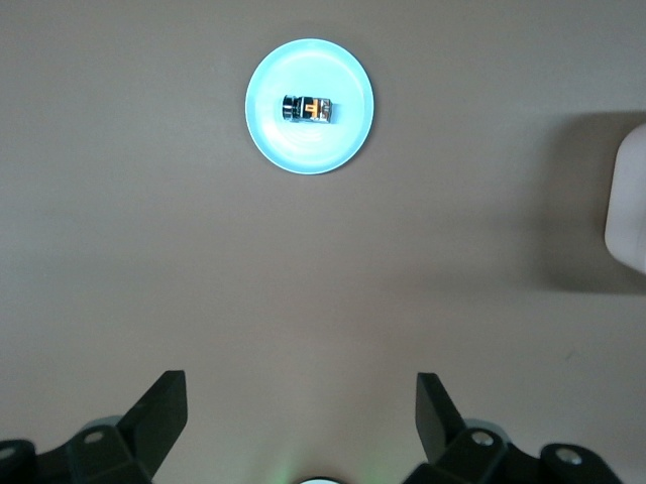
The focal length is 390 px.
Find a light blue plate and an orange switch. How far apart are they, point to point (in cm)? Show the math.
Light blue plate: pixel (303, 153), depth ≈ 58.3 cm
Orange switch: pixel (309, 108), depth ≈ 54.0 cm
Gap across the image ≈ 5.4 cm
Depth gap = 58.3 − 54.0 = 4.3 cm
Straight-line distance = √(gap across the image² + depth gap²) = √(5.4² + 4.3²) = 6.9 cm
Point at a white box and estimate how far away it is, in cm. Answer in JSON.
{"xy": [631, 202], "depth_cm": 48.3}
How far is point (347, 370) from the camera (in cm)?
64.6
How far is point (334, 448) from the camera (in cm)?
67.8
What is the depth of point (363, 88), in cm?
54.9
